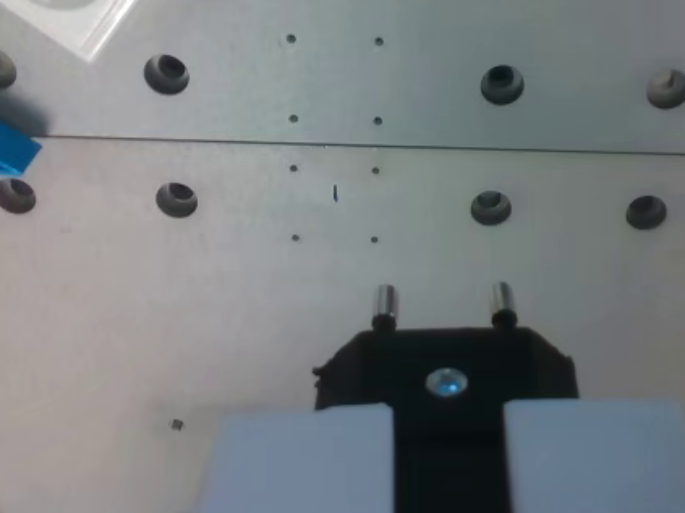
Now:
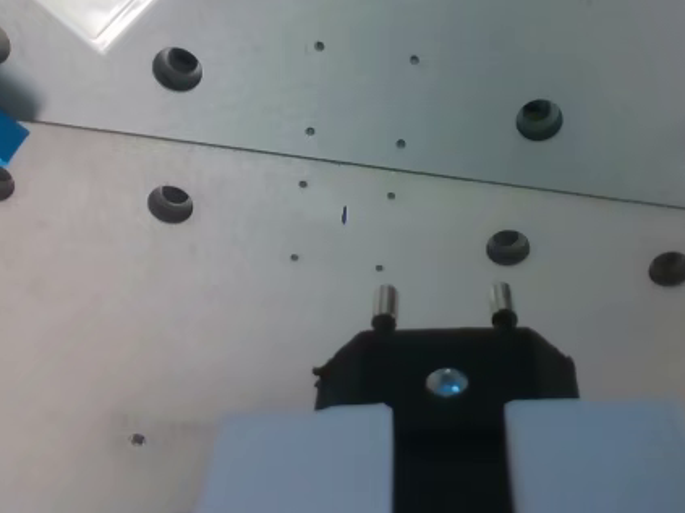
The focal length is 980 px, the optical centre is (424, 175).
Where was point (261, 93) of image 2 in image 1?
[244, 87]
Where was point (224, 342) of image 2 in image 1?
[242, 324]
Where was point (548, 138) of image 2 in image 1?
[513, 101]
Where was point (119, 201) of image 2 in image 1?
[129, 202]
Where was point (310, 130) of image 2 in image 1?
[293, 117]
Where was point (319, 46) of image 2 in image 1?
[291, 38]
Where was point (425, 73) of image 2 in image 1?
[390, 53]
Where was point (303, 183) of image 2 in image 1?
[294, 168]
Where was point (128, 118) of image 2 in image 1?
[128, 124]
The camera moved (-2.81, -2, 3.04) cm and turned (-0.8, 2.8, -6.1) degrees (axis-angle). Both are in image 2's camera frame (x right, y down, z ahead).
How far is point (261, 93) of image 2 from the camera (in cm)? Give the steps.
In image 1: (244, 87)
Lens distortion: small
Without the rotation = (244, 87) rotated by (0.8, -2.8, 6.1) degrees = (205, 51)
Parallax in x = 205 - 261 = -56 px
Pixels from centre = 205 - 424 = -219 px
Depth = (focal length * move right - pixels from centre * move ahead) / parallax = (980 * (-2.81) - (-219) * 3.04) / (-56) = (-2753.8 - (-665.76)) / (-56) = -2088.04 / (-56) = 37.3 cm
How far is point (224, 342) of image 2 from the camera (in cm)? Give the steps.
In image 1: (242, 324)
Lens distortion: small
Without the rotation = (242, 324) rotated by (0.8, -2.8, 6.1) degrees = (178, 289)
Parallax in y = 289 - 342 = -53 px
Pixels from centre = 289 - 175 = 114 px
Depth = (focal length * move down - pixels from centre * move ahead) / parallax = (980 * (-2) - 114 * 3.04) / (-53) = (-1960 - 346.56) / (-53) = -2306.56 / (-53) = 43.5 cm
